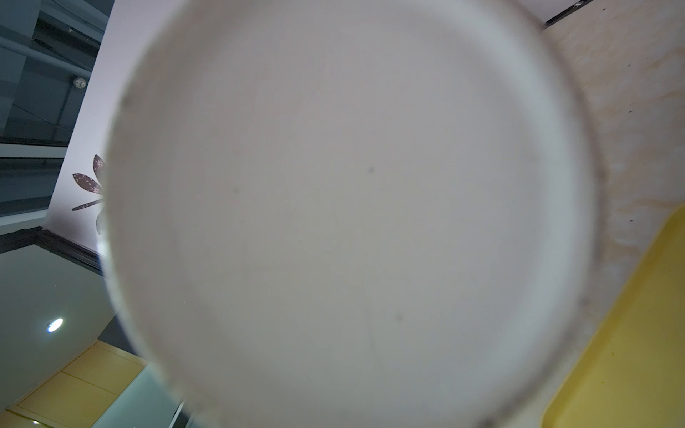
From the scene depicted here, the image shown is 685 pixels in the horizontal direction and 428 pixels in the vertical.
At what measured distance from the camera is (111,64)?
1.970 feet

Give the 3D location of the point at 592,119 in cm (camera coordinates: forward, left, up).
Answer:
(34.3, -37.2, 11.2)

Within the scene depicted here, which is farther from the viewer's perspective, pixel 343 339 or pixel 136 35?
pixel 136 35

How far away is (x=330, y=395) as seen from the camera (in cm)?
6.5

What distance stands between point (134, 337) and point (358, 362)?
55 mm

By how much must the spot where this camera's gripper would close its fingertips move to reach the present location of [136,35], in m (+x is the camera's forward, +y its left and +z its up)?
(0.497, 0.483, 0.441)

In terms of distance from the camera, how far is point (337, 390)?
3.20 inches

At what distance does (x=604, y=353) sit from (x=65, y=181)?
1.07 metres

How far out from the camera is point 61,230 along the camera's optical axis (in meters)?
0.66

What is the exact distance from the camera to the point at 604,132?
0.32m

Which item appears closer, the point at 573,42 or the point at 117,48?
the point at 573,42

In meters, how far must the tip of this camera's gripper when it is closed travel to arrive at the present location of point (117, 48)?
0.84

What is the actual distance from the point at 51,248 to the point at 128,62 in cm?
50.3

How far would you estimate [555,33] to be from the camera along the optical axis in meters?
0.50

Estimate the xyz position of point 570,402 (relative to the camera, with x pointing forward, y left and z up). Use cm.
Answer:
(23.1, -22.9, -18.0)

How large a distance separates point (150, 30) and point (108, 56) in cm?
12.3

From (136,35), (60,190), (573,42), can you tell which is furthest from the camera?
(60,190)

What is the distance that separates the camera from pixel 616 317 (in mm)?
225

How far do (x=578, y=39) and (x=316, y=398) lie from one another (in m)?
0.68

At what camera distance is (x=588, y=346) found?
0.753 feet

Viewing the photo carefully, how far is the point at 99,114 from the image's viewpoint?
0.62 meters

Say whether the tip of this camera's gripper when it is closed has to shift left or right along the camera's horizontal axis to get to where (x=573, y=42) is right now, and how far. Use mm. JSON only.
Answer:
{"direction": "right", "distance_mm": 450}

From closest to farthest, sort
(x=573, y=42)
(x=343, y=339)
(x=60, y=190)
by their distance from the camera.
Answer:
(x=343, y=339) < (x=573, y=42) < (x=60, y=190)

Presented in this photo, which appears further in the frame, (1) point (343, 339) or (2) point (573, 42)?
(2) point (573, 42)

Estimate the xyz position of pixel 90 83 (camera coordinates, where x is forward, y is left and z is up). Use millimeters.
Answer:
(605, 612, 284)

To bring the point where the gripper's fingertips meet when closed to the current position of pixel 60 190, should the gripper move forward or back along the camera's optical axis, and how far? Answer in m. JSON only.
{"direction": "forward", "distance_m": 0.552}

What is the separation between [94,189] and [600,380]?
1005mm
